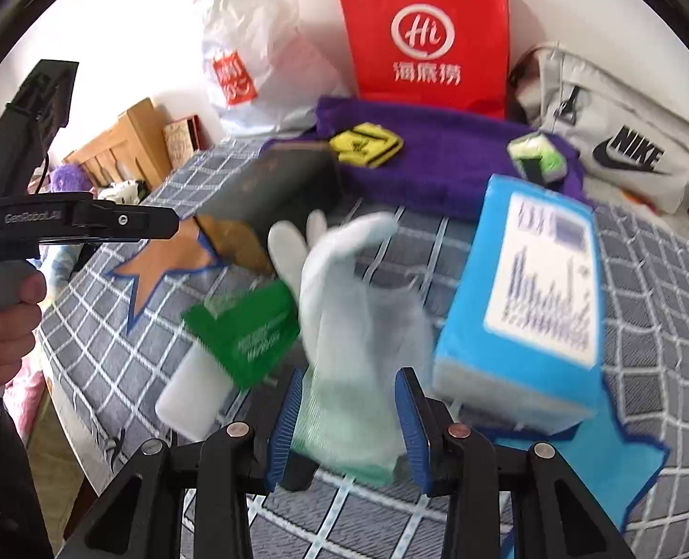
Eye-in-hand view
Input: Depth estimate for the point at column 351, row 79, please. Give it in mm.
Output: Approximately 410 mm
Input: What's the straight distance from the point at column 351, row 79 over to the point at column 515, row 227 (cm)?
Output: Approximately 40.9 cm
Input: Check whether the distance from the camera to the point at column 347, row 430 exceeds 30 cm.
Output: No
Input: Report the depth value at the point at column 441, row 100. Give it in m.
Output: Approximately 0.346 m
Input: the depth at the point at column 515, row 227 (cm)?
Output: Approximately 15.4 cm
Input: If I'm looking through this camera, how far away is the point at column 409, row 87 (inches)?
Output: Approximately 13.9 in
